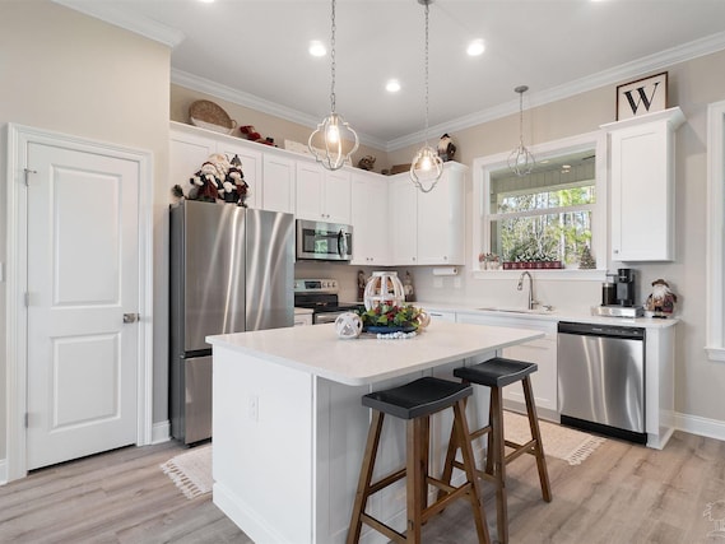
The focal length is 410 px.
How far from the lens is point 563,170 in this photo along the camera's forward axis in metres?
3.99

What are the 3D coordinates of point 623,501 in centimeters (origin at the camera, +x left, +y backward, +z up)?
(-142, -219, -124)

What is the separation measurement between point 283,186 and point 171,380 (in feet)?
6.66

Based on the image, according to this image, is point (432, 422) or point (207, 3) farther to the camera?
point (207, 3)

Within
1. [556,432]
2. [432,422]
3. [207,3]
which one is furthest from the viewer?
[556,432]

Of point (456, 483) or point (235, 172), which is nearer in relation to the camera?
point (456, 483)

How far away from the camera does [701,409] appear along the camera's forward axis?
122 inches

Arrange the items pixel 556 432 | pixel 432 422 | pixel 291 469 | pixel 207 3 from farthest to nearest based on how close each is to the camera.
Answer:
pixel 556 432 → pixel 207 3 → pixel 432 422 → pixel 291 469

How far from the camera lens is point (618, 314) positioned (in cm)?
317

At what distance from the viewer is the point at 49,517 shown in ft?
6.72

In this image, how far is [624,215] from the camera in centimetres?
329

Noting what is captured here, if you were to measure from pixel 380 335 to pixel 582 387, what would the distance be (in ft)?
6.69

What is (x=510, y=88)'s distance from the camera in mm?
3843

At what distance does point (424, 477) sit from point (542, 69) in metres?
3.39

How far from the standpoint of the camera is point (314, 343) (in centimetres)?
196

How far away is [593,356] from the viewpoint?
3.09 meters

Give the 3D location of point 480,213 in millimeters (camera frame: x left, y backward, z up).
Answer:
(-1323, -4508, 653)

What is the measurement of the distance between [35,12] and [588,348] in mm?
4395

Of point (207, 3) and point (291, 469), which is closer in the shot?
point (291, 469)

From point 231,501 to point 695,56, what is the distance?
445cm

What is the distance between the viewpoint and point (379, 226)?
197 inches

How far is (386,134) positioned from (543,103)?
74.8 inches

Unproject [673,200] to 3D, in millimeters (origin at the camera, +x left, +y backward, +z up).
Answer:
(-2466, -3190, 566)
